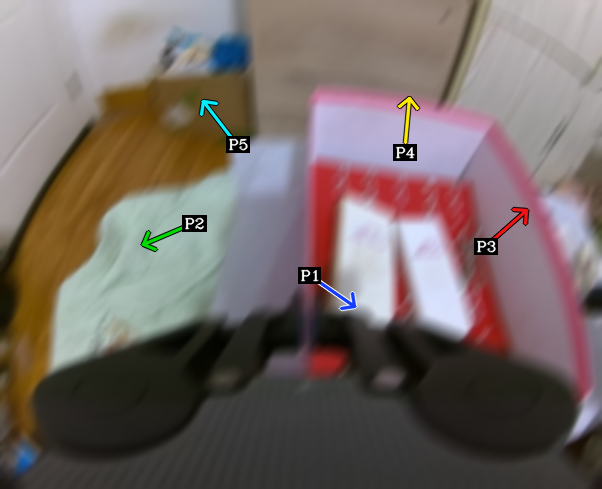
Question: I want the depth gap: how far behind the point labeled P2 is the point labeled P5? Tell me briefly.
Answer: Estimated 4.8 in.

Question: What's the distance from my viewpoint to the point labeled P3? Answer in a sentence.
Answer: It's 7.9 in away.

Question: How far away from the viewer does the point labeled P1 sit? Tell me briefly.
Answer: About 7.8 in from the camera.

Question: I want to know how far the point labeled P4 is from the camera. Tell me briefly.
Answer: 22.6 in or so.

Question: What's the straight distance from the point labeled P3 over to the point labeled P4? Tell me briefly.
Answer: Straight line: 18.9 in.

